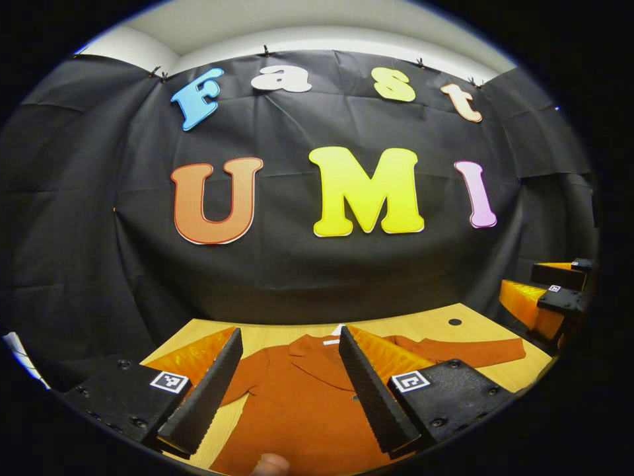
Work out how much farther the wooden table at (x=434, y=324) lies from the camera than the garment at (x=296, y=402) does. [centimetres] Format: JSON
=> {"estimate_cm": 27.3}
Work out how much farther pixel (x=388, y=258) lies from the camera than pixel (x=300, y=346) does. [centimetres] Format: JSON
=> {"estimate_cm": 11.5}
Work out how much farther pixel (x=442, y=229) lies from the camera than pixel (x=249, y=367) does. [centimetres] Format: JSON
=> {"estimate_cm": 21.2}
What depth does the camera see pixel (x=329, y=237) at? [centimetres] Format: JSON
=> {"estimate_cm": 60.5}
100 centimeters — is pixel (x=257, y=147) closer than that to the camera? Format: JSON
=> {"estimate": true}
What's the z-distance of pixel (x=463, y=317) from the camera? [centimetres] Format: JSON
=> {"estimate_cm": 56.9}
